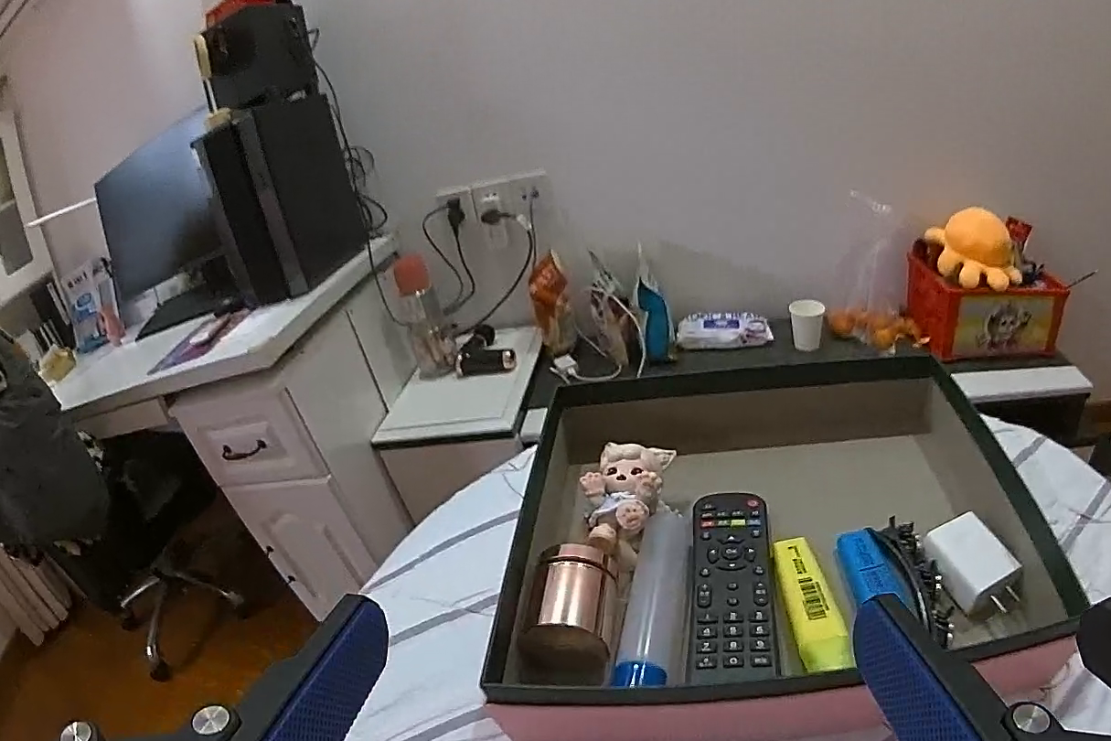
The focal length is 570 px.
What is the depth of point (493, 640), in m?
0.23
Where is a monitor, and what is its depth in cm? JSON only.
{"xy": [164, 177], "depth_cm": 90.3}
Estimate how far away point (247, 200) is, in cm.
78.4
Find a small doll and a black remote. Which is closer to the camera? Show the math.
Small doll: at (626, 483), depth ≈ 32.6 cm
Black remote: at (732, 603), depth ≈ 27.3 cm
Compare the depths: 27.3 < 32.6
Answer: black remote
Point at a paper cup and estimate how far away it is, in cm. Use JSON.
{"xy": [809, 314], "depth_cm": 105.7}
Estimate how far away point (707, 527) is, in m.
0.32
